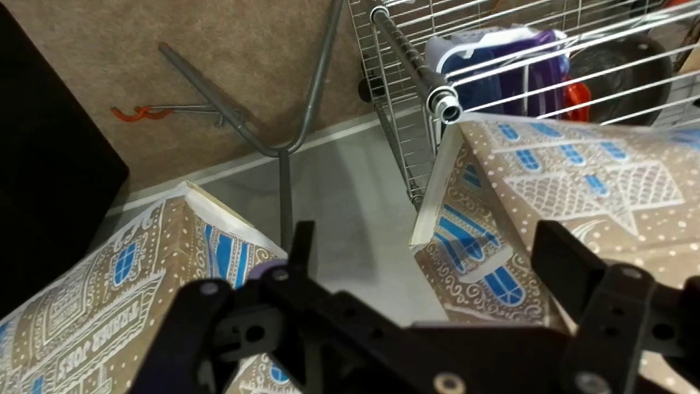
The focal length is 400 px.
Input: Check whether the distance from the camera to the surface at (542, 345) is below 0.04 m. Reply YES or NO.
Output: NO.
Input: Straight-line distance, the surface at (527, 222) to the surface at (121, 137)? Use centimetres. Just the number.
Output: 146.9
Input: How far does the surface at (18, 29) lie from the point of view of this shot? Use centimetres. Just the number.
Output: 115.5
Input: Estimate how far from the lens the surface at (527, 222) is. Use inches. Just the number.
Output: 11.1
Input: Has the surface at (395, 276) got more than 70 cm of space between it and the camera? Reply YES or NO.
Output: YES.
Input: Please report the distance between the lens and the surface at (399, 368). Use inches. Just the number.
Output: 2.9
